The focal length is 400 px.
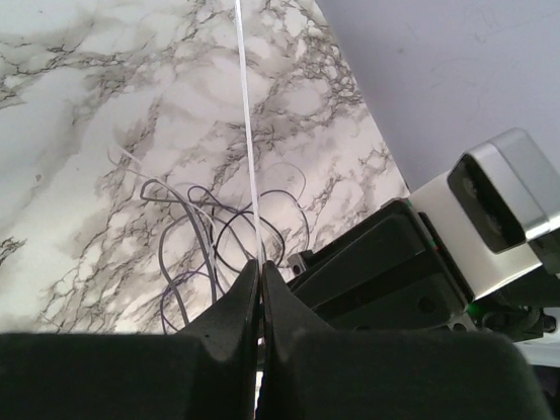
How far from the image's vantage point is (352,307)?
0.627 feet

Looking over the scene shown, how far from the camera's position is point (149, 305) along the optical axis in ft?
1.247

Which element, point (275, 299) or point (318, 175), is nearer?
point (275, 299)

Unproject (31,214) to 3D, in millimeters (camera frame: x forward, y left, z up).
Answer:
(323, 208, -3)

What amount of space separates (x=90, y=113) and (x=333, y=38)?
443mm

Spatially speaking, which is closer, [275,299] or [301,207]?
[275,299]

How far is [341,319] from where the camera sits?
0.193m

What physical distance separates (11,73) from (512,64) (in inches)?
26.28

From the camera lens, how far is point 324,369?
32 mm

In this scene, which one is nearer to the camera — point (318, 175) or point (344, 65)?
point (318, 175)

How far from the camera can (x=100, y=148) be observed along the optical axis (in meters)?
0.372

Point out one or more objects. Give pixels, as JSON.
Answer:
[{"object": "thin white zip tie", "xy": [247, 123]}]

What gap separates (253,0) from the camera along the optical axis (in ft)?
1.798

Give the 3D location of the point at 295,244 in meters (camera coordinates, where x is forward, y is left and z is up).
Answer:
(0.527, -0.020, -0.046)

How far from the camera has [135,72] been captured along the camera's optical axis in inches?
16.08

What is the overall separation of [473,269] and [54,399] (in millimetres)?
191

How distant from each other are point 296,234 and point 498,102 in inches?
16.65

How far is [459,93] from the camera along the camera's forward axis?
2.267 feet
